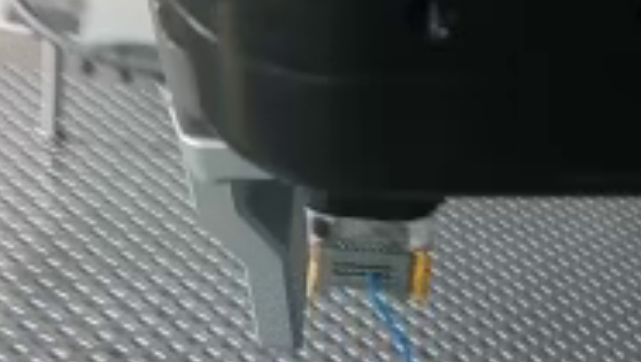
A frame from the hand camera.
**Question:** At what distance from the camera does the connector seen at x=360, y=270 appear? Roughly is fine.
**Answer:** 49 cm.

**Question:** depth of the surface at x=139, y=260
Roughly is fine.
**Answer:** 66 cm.

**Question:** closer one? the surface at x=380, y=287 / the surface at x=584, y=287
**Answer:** The surface at x=380, y=287.

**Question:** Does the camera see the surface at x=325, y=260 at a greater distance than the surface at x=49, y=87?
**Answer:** No.

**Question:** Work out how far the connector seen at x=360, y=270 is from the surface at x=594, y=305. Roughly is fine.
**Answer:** 28 cm.

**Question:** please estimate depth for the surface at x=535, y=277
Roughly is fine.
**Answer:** 73 cm.

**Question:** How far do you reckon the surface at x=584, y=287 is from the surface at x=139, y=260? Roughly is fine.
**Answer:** 31 cm.

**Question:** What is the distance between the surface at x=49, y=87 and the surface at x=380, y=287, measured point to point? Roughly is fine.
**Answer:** 35 cm.

